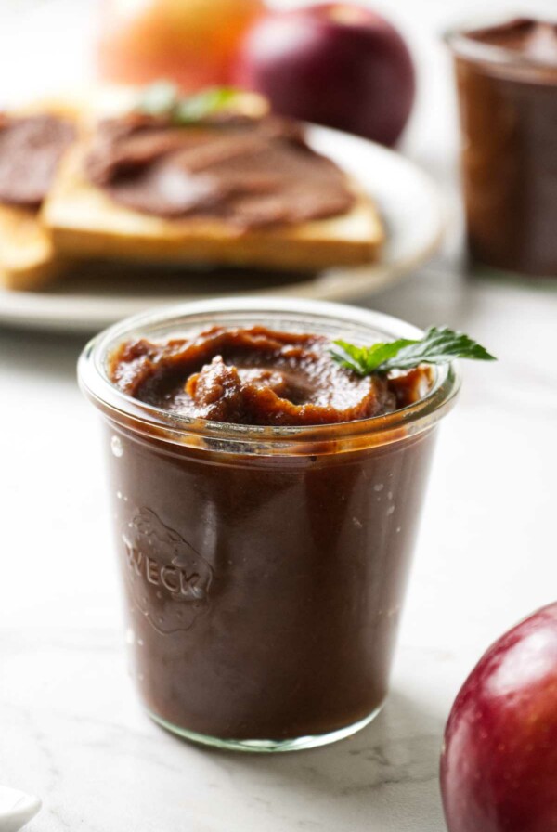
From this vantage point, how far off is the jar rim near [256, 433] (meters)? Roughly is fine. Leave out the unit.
0.37
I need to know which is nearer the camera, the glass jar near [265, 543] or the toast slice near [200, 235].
glass jar
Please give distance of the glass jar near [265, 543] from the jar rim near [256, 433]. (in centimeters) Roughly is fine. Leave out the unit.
3
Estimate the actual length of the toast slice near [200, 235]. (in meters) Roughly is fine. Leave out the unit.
0.12
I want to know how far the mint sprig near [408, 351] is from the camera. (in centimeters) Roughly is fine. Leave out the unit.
40
